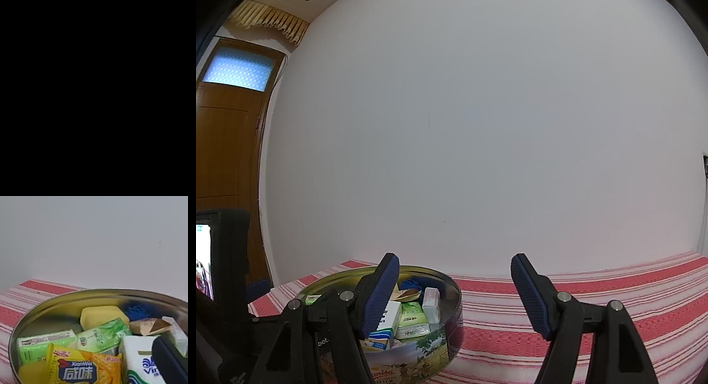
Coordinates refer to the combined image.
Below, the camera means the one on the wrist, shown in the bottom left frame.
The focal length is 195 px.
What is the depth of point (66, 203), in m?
0.504
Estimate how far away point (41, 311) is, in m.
0.315
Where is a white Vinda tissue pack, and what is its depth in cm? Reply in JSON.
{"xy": [142, 379], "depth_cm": 16.0}
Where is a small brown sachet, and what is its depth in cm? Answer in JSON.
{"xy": [150, 326], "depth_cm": 26.1}
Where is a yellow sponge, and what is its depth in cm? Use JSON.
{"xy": [101, 314], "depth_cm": 34.0}
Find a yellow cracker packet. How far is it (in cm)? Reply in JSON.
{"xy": [87, 374], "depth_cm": 18.0}
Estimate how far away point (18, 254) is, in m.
0.643
